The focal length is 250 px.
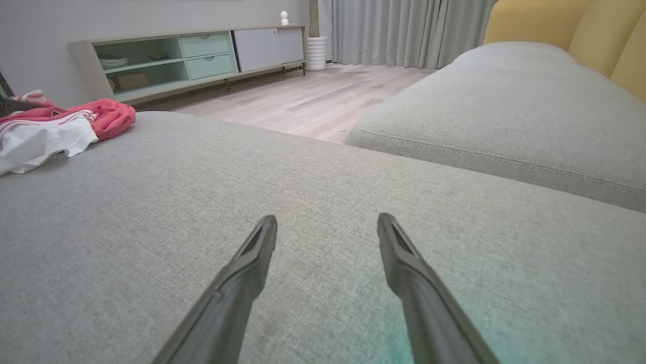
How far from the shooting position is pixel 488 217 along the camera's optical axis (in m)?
0.160

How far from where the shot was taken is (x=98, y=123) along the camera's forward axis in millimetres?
308

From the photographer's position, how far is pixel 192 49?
182.5 cm

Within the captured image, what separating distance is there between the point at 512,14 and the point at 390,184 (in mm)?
2584

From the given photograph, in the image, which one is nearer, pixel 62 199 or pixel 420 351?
pixel 420 351

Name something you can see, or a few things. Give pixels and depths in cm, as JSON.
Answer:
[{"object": "garment", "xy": [50, 126], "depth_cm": 25.8}, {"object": "low cabinet", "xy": [192, 55], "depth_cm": 184.0}]

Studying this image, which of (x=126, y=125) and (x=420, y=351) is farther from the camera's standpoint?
(x=126, y=125)

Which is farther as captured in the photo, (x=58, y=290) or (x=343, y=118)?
(x=343, y=118)

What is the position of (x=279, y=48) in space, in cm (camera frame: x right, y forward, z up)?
(-43.4, 245.9, 152.7)

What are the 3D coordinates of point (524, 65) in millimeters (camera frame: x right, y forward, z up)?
(632, 757, 430)

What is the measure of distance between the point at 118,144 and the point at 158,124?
0.084 meters

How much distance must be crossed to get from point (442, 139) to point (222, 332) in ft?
1.328

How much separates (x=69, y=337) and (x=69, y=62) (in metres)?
2.370

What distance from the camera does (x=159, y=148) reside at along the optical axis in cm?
27.3

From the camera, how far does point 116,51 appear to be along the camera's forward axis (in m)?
1.675

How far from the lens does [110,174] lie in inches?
8.80

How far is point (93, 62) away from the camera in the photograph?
1446 mm

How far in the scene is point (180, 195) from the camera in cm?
18.7
